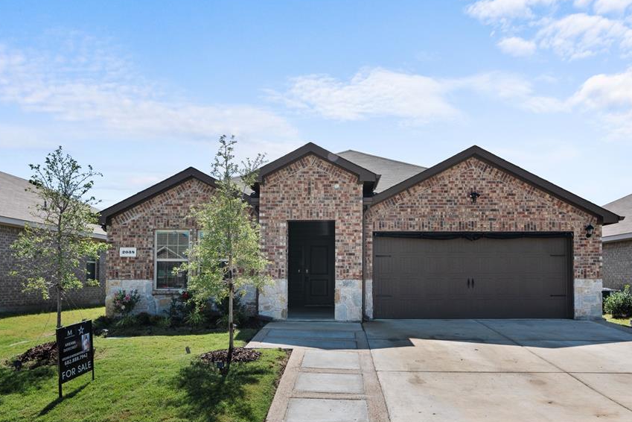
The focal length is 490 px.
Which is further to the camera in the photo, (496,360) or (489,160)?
(489,160)

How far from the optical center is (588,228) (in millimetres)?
13835

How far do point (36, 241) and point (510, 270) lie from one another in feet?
38.8

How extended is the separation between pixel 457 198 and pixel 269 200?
5356 mm

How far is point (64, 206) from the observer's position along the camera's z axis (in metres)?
9.81

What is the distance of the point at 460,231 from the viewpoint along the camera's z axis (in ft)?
45.8

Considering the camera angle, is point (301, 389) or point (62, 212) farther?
point (62, 212)

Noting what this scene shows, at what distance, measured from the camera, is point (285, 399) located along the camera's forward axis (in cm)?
710

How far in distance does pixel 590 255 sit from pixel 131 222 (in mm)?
13167

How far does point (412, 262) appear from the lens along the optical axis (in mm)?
14037

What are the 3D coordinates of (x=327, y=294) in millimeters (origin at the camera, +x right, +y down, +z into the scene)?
(428, 2942, 17256)

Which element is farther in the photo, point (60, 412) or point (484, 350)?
point (484, 350)

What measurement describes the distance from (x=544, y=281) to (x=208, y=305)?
9.55 meters

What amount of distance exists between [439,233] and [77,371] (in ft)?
32.3

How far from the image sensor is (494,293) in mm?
13923

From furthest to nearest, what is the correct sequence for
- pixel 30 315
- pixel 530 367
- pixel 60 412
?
1. pixel 30 315
2. pixel 530 367
3. pixel 60 412

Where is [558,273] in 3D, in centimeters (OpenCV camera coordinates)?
(703, 180, 1400)

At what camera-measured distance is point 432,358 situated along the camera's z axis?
9316 mm

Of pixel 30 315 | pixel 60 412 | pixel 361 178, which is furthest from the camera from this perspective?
pixel 30 315

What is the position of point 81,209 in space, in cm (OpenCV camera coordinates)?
(-464, -2, 996)

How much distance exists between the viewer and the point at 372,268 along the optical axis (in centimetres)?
1386

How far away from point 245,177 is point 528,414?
611 cm

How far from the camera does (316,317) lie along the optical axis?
14.0m
